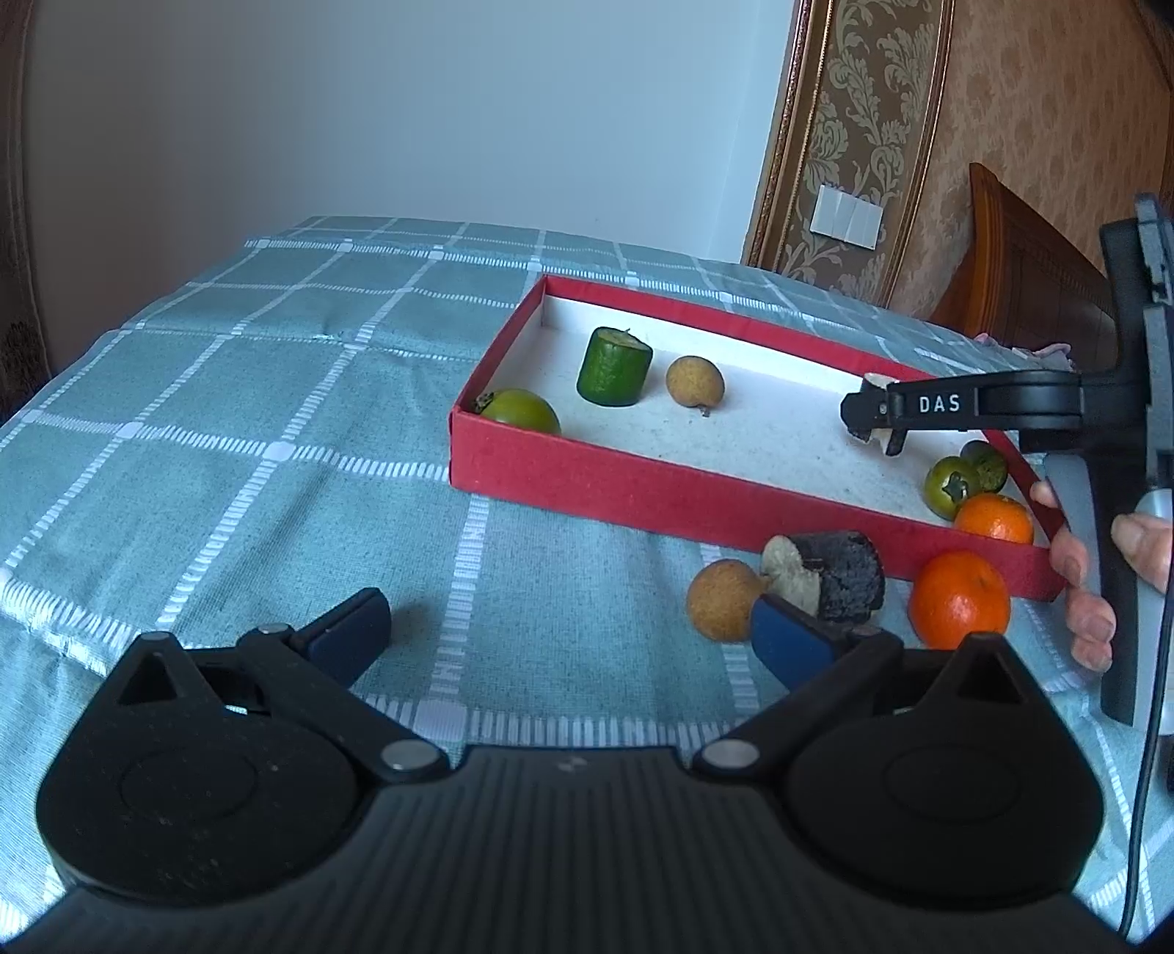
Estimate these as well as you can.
Suppose the orange seen at [958, 599] gets carried past the green fruit seen at [523, 410] to its far side. Would it go left or right across the image?
Answer:
left
Which would a vertical shutter slit moving right-to-left across the frame expose last, the orange seen at [958, 599] or the brown longan?
Answer:
the brown longan
If both were identical tools, which would look larger to this wrist camera, the brown longan or the orange seen at [958, 599]?
Answer:
the orange
Cropping in from just one edge, from which edge, top or bottom, would the orange seen at [958, 599] survive longer than the brown longan?
Answer:
top
In the OpenGL convention, where the camera looks down the negative z axis, which object has the more negative z value, the orange seen at [958, 599] or the brown longan?
Answer:
the brown longan
